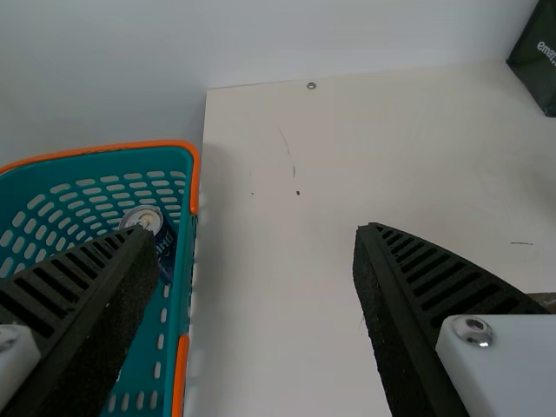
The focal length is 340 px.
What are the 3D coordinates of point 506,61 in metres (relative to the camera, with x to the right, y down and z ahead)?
(0.364, -0.227, 0.535)

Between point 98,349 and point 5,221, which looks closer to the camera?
point 98,349

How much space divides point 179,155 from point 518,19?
20.40 inches

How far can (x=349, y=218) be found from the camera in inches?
15.96

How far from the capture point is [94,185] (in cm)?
48.5

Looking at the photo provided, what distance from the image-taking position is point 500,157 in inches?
17.20

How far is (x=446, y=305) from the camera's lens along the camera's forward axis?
79 mm

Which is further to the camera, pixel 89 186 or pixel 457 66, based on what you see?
pixel 457 66

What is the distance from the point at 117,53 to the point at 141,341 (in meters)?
0.42

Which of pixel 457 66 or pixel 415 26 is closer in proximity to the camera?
pixel 415 26

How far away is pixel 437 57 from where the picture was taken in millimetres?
530

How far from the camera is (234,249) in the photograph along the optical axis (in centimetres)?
39.5

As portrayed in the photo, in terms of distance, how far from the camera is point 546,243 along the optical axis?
369 millimetres

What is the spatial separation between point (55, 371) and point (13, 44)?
58.4cm

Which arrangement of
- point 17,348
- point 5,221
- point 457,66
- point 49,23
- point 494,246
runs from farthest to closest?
point 457,66 > point 49,23 > point 5,221 > point 494,246 > point 17,348

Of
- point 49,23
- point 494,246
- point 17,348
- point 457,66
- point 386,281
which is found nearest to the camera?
point 17,348

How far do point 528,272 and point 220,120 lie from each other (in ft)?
1.42

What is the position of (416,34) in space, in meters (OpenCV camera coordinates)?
(0.205, -0.250, 0.496)

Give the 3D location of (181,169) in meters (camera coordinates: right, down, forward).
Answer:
(-0.129, -0.045, 0.451)

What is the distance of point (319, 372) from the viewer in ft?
1.05

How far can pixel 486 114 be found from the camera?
0.48 m

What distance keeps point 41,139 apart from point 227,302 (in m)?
0.50

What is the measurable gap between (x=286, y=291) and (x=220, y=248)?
0.308 feet
